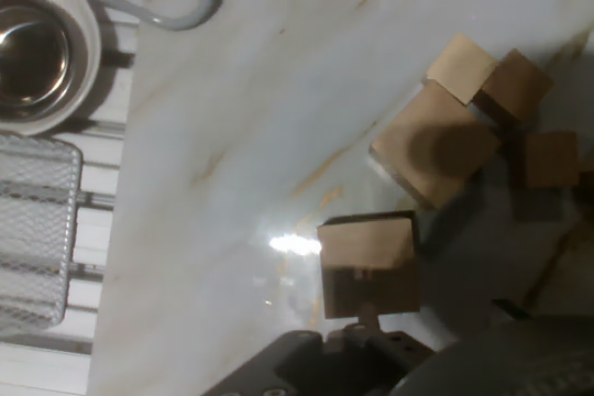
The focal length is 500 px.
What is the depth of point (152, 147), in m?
0.310
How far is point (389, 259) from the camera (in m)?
0.260
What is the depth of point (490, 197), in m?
0.307
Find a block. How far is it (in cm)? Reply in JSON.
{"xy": [464, 65], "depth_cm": 27.9}
